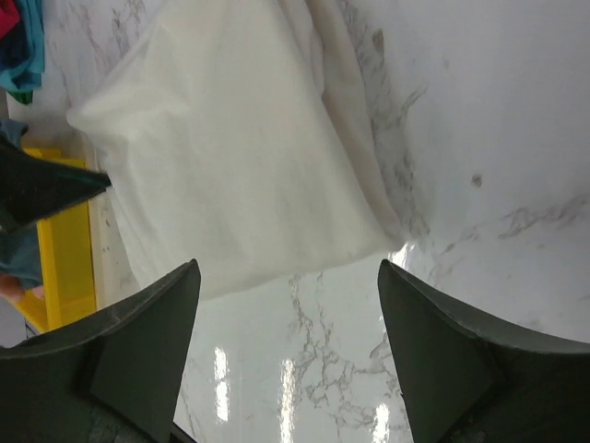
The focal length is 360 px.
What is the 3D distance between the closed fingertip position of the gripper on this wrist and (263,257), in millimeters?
83

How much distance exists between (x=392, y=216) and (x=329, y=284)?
0.069 metres

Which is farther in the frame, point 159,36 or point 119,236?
point 119,236

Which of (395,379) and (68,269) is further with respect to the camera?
(68,269)

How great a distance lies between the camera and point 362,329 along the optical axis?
23.8cm

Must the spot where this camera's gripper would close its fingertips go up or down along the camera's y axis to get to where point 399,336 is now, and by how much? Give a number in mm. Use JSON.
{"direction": "down", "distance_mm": 18}

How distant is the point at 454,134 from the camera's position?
0.611ft

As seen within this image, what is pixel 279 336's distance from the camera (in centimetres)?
28.7

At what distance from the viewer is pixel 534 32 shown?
6.29 inches

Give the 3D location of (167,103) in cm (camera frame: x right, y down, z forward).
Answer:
(-9.3, -8.8, 26.6)

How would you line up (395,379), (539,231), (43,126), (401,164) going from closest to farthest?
1. (539,231)
2. (401,164)
3. (395,379)
4. (43,126)

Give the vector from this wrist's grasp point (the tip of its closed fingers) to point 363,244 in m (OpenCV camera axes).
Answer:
(0.039, -0.009, 0.042)

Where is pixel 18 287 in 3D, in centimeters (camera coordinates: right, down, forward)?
(-37.1, 8.8, 48.2)

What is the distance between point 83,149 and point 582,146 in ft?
1.645

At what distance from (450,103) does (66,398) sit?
0.195 meters

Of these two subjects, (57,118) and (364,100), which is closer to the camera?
(364,100)

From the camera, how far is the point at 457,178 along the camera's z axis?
0.188m

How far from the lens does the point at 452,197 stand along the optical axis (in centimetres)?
19.1

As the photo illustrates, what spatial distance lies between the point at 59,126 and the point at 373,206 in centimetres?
48.6

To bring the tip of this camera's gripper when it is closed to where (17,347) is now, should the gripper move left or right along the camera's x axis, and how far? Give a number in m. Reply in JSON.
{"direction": "left", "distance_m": 0.052}

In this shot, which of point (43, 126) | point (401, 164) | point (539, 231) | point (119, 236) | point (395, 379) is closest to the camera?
point (539, 231)

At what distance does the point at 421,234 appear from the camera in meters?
0.205

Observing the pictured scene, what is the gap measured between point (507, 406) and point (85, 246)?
1.705ft

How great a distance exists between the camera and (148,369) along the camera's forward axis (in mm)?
97

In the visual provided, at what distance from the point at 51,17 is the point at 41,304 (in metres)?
0.390

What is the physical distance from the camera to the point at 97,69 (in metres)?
0.408

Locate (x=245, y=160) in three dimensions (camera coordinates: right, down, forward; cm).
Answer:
(-2.9, -3.8, 22.0)
